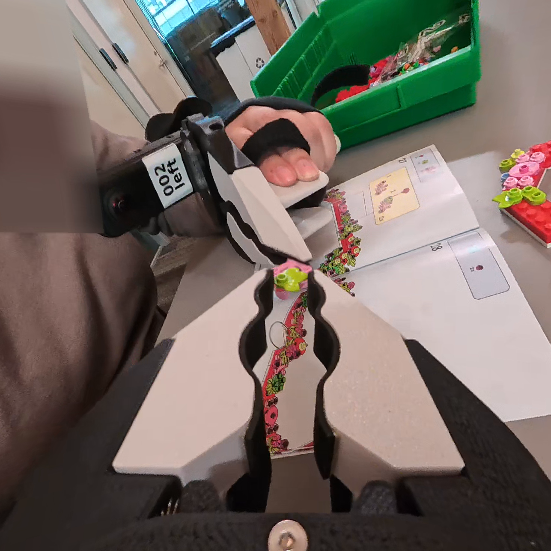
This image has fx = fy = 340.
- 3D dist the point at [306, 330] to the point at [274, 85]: 13 inches
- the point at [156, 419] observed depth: 3 inches
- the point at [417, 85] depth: 12 inches
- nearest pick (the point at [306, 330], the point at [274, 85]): the point at [306, 330]
